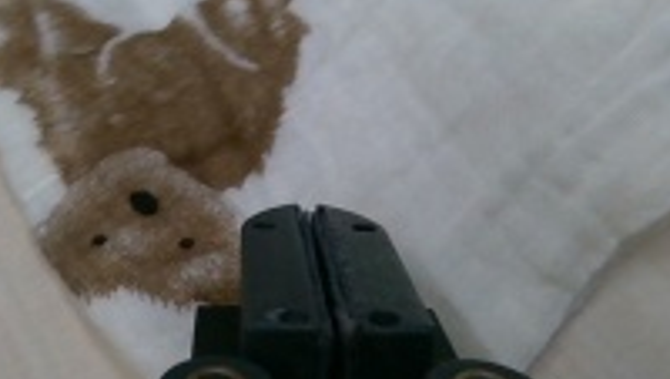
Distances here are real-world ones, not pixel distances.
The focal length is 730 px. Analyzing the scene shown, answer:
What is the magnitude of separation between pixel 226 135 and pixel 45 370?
0.050 meters

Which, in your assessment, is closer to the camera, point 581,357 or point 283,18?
point 581,357

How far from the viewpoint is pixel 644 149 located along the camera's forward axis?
0.128 m

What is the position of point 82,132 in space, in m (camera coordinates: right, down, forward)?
(-0.046, -0.010, 0.126)

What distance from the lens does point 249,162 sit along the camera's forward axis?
11.8 centimetres

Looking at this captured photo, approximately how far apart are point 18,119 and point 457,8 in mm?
84

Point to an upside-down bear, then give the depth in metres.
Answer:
(135, 125), 0.128 metres

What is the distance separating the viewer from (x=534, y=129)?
5.11 inches

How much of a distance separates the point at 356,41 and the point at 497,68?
2.6 centimetres

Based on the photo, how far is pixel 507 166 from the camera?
0.127m

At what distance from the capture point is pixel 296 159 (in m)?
0.116

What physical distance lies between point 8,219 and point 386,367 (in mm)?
79

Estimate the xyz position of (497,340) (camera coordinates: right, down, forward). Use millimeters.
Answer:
(24, 23, 114)

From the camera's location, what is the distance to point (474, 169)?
12.0cm

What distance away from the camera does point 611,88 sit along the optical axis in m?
0.133

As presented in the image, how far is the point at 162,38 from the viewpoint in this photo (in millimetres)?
135

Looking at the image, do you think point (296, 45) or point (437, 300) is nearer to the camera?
point (437, 300)

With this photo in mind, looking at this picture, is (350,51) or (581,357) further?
(350,51)
